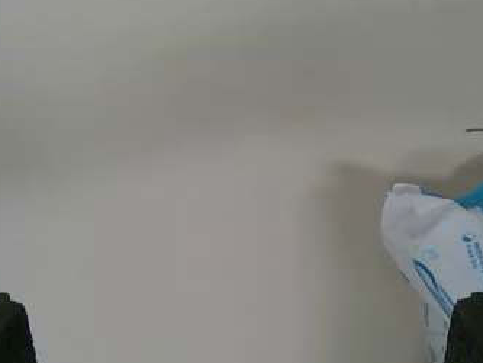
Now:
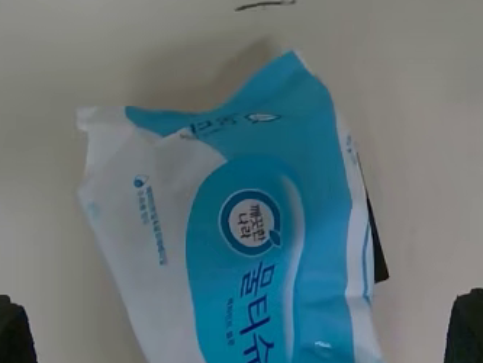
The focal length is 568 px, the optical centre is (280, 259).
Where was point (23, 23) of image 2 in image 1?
[311, 125]
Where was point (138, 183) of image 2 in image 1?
[466, 239]
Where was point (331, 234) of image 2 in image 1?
out of view
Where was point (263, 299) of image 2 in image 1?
out of view
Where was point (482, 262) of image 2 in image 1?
out of view
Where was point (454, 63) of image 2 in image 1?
out of view
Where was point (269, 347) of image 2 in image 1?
out of view
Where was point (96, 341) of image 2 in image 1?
out of view
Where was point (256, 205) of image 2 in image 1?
out of view
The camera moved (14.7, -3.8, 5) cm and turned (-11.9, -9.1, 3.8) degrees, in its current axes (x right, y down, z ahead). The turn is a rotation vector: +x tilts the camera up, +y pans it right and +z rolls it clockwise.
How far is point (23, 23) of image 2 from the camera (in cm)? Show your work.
In image 1: (311, 125)
Lens distortion: small
Corrected for the turn = (311, 125) rotated by (11.9, 9.1, -3.8) degrees = (395, -18)
Shift in x = 395 − 23 = 372 px
Pixels from centre = 395 − 280 = 115 px
Depth = (focal length × move right − pixels from centre × move ahead) / shift = (568 × 14.7 − 115 × 5) / 372 = (8349.6 − 575) / 372 = 7774.6 / 372 = 20.9 cm
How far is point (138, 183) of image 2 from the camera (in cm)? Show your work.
In image 1: (466, 239)
Lens distortion: small
Corrected for the turn = (466, 239) rotated by (11.9, 9.1, -3.8) degrees = (575, 95)
Shift in x = 575 − 138 = 437 px
Pixels from centre = 575 − 280 = 295 px
Depth = (focal length × move right − pixels from centre × move ahead) / shift = (568 × 14.7 − 295 × 5) / 437 = (8349.6 − 1475) / 437 = 6874.6 / 437 = 15.7 cm
